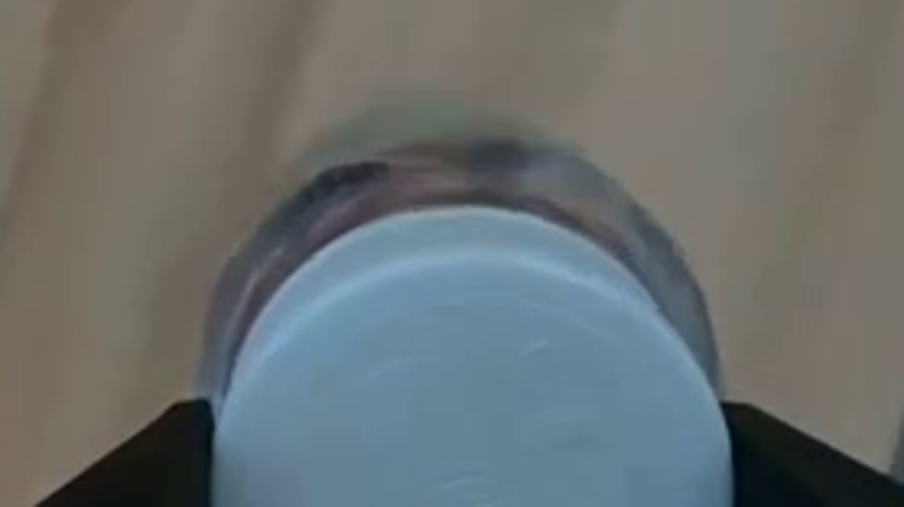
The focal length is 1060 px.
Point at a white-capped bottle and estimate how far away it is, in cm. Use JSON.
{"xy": [466, 466], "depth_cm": 9.3}
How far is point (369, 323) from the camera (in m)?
0.091
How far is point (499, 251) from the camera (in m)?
0.090
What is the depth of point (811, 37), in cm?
30.6
